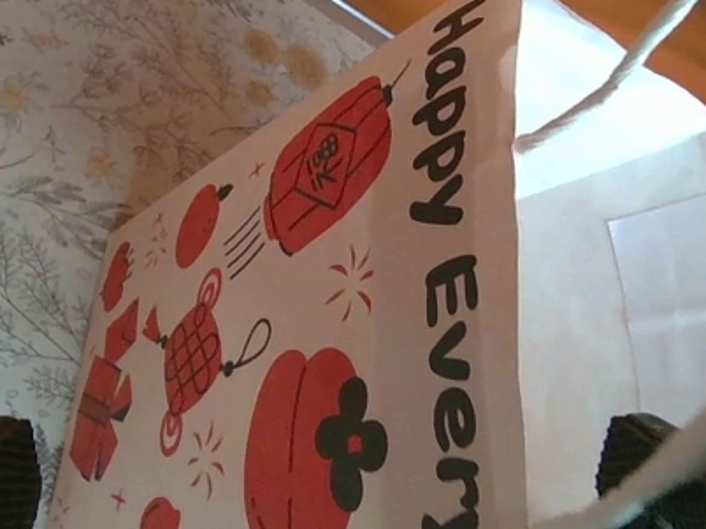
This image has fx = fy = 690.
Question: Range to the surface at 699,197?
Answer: About 237 millimetres.

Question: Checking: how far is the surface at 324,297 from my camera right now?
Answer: About 190 millimetres.

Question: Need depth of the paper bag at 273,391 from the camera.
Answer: About 197 millimetres.

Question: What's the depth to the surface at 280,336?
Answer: About 201 millimetres.

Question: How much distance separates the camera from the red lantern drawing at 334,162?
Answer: About 203 millimetres.

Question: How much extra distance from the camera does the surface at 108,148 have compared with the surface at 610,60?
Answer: About 171 millimetres.

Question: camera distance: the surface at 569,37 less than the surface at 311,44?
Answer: Yep.

